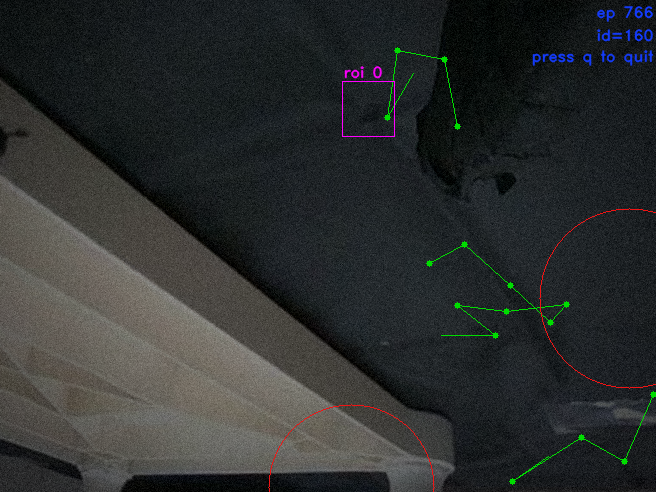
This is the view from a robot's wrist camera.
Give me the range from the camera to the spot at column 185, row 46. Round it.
21 cm.
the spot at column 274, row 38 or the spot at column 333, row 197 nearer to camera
The spot at column 274, row 38.
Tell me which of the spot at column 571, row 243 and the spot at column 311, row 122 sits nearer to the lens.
The spot at column 311, row 122.
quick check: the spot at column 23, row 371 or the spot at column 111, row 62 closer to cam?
The spot at column 111, row 62.
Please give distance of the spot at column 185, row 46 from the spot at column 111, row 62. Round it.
3 cm.
